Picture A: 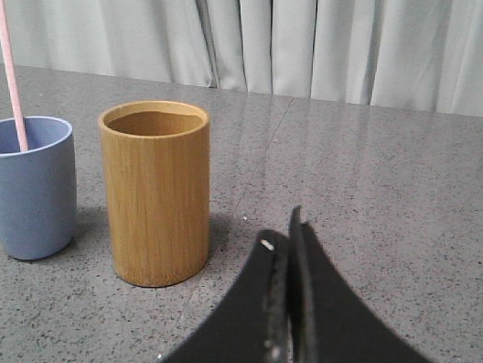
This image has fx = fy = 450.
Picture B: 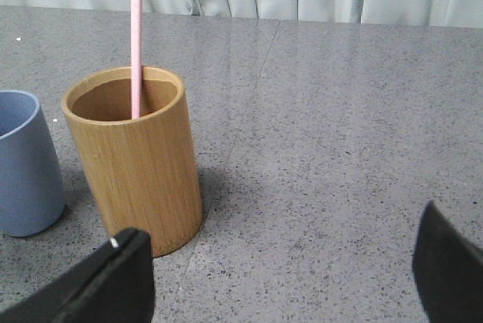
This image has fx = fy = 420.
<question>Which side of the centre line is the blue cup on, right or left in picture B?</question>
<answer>left</answer>
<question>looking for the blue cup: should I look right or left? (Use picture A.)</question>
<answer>left</answer>
